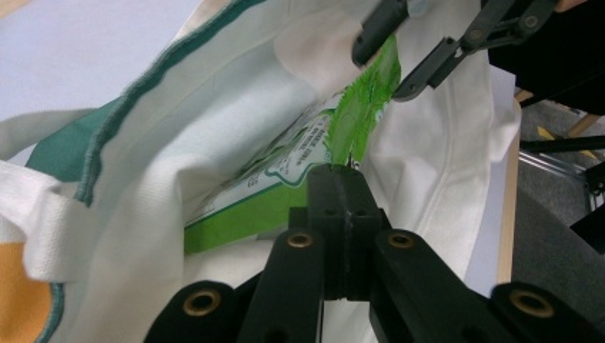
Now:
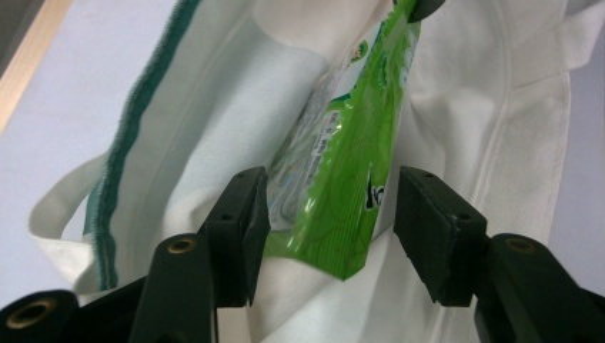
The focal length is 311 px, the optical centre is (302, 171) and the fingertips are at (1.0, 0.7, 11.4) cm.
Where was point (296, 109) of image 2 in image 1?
[286, 122]
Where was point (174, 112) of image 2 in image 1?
[192, 81]
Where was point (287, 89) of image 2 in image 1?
[284, 104]
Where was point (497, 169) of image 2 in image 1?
[436, 216]
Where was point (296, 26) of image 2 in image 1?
[300, 62]
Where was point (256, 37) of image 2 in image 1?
[269, 57]
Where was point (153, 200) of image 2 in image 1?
[141, 149]
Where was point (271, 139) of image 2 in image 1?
[262, 137]
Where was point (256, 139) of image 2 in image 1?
[250, 131]
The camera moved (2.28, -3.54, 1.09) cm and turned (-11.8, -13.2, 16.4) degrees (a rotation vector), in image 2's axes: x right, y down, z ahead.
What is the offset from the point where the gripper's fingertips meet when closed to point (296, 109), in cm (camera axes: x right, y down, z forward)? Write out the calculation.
Match in image 1: (286, 122)
Lens distortion: small
Corrected for the turn = (286, 122) rotated by (11.8, 13.2, -16.4) degrees = (335, 49)
Parallax in y = 49 − 109 = -60 px
Pixels from centre = 49 − 171 = -122 px
Depth = (focal length × move down − pixels from centre × move ahead) ÷ parallax = (311 × (-3.54) − (-122) × 1.09) ÷ (-60) = (-1100.94 − (-132.98)) ÷ (-60) = -967.96 ÷ (-60) = 16.1 cm
Right of the camera = (x − centre x) × depth ÷ focal length = (296 − 302) × 16.1 ÷ 311 = -0.3 cm
Down from the camera = (y − centre y) × depth ÷ focal length = (109 − 171) × 16.1 ÷ 311 = -3.2 cm
From the fingertips = (right, down, depth) − fingertips = (-0.3, -3.2, 16.1) − (1.0, 0.7, 11.4) = (-1.3, -3.9, 4.7) cm
Between the fingers? no
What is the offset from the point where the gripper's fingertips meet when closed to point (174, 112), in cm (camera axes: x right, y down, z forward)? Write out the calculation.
Match in image 1: (192, 81)
Lens distortion: small
Corrected for the turn = (192, 81) rotated by (11.8, 13.2, -16.4) degrees = (232, 41)
Parallax in y = 41 − 112 = -71 px
Pixels from centre = 41 − 171 = -130 px
Depth = (focal length × move down − pixels from centre × move ahead) ÷ parallax = (311 × (-3.54) − (-130) × 1.09) ÷ (-71) = (-1100.94 − (-141.7)) ÷ (-71) = -959.24 ÷ (-71) = 13.5 cm
Right of the camera = (x − centre x) × depth ÷ focal length = (174 − 302) × 13.5 ÷ 311 = -5.6 cm
Down from the camera = (y − centre y) × depth ÷ focal length = (112 − 171) × 13.5 ÷ 311 = -2.6 cm
From the fingertips = (right, down, depth) − fingertips = (-5.6, -2.6, 13.5) − (1.0, 0.7, 11.4) = (-6.6, -3.3, 2.1) cm
Between the fingers? no
